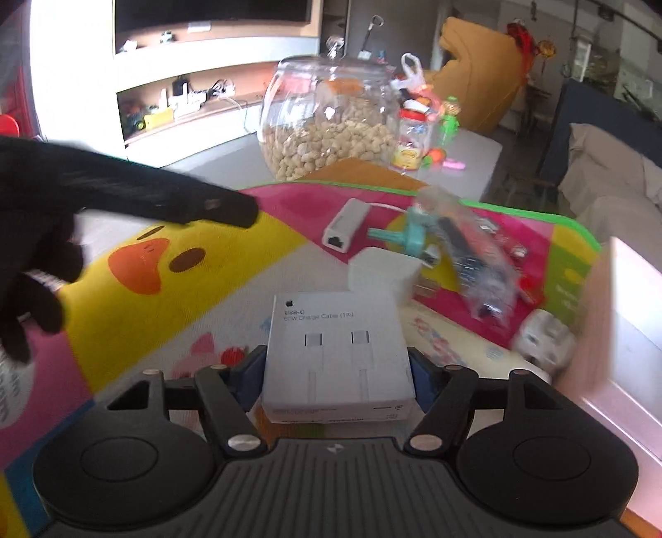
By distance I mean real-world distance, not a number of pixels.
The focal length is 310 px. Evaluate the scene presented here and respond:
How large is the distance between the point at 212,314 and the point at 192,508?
0.153m

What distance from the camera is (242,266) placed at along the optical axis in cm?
21.1

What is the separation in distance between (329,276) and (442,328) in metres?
0.082

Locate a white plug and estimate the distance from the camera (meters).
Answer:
[542,335], 0.161 meters

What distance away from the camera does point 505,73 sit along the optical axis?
1264mm

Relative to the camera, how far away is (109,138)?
1.207m

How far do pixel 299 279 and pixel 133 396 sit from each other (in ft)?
0.467

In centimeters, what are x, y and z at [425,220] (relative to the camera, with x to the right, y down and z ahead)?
(6.8, -4.4, 22.2)

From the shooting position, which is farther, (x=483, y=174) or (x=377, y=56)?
(x=377, y=56)

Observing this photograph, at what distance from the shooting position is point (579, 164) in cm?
118.4

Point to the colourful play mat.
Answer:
[173,298]

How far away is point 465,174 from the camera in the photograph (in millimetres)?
731

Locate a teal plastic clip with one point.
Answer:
(408,236)

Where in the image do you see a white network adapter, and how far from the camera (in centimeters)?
[343, 225], 23.3 centimeters

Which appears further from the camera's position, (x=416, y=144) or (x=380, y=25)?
(x=380, y=25)

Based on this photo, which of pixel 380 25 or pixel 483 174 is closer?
pixel 483 174

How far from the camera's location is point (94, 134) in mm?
1122

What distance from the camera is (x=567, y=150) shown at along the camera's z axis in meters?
1.409

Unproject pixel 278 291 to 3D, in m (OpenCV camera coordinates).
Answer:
(-0.037, 0.007, 0.195)

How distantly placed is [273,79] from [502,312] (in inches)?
20.90

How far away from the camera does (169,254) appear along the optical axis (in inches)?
8.53

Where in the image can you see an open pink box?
(621, 331)

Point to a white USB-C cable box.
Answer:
(337,352)
